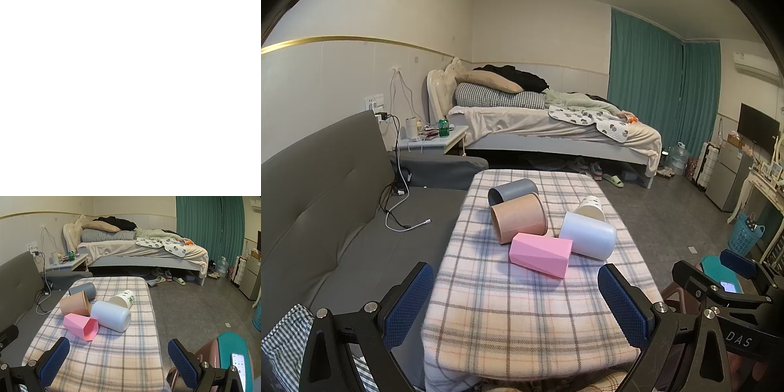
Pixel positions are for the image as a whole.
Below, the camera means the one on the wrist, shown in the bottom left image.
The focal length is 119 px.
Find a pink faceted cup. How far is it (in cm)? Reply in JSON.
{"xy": [80, 326], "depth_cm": 28.5}
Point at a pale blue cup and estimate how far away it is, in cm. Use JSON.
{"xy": [111, 315], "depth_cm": 31.3}
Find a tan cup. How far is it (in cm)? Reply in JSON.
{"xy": [75, 306], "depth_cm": 35.3}
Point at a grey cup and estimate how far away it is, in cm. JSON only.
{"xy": [83, 290], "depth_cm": 37.7}
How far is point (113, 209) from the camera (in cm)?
226.7
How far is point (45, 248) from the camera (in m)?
1.086
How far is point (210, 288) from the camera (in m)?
1.512
